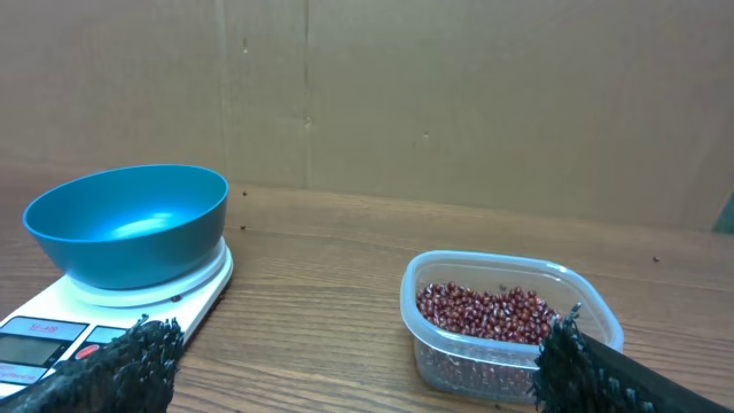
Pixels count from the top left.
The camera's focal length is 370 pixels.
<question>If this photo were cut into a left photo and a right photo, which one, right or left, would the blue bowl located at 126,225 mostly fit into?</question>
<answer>left</answer>
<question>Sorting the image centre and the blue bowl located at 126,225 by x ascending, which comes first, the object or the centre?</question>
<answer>the object</answer>
